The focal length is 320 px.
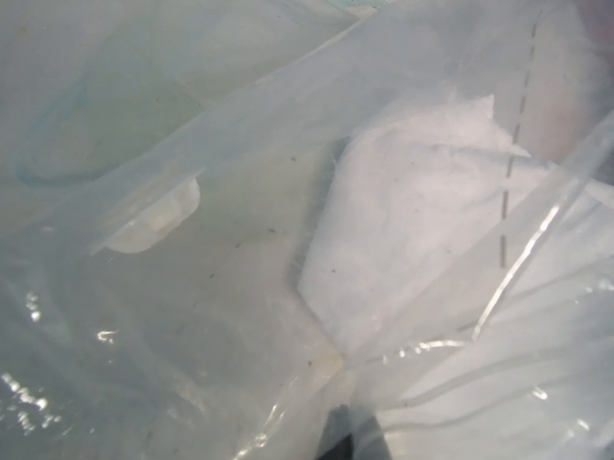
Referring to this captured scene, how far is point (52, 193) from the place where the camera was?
19.8 centimetres

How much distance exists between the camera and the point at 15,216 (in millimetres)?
194

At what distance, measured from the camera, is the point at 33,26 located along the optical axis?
0.22 meters

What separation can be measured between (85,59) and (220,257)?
148 millimetres

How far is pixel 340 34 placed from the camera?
0.23 metres

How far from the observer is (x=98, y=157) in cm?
20.4

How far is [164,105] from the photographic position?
0.699ft

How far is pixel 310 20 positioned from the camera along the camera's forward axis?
23.4 centimetres

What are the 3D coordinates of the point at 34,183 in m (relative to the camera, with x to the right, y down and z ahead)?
(-0.148, -0.025, 0.199)

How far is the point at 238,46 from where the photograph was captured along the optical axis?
225 millimetres

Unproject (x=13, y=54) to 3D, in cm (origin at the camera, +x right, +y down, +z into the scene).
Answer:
(-17.5, -10.0, 21.7)

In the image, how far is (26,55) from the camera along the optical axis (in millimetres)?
218

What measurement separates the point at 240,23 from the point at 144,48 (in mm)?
64

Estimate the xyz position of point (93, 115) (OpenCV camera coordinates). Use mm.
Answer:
(-126, -65, 210)

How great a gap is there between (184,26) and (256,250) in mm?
155
